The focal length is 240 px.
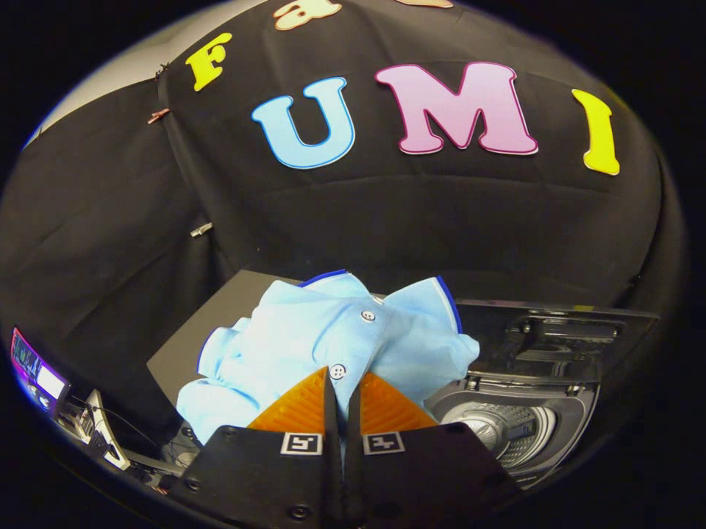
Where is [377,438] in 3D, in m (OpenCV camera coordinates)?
(0.009, 0.068, 0.061)

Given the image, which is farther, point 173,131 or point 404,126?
point 173,131

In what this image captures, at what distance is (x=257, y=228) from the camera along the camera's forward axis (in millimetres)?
987

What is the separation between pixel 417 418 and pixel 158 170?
1244mm

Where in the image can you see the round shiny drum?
[500,430]

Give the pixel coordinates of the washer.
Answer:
[529, 367]

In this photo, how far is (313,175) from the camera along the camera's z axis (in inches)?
28.41

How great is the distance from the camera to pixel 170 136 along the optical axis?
714 millimetres

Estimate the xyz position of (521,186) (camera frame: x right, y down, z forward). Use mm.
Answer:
(451, -243, 499)

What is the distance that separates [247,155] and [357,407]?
923 mm

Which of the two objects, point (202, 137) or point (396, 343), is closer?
point (396, 343)

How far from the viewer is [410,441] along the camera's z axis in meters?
0.058

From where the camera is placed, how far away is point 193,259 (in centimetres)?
92.7

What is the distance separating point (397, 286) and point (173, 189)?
1093 millimetres

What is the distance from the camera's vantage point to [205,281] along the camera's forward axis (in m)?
0.983

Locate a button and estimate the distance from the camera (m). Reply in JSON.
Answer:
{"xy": [338, 372], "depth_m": 0.121}

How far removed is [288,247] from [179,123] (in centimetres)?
89.8

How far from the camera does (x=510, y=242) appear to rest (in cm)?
61.8

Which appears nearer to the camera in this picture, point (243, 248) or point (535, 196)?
point (535, 196)

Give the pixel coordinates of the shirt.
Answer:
(324, 330)

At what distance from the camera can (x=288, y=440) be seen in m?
0.059
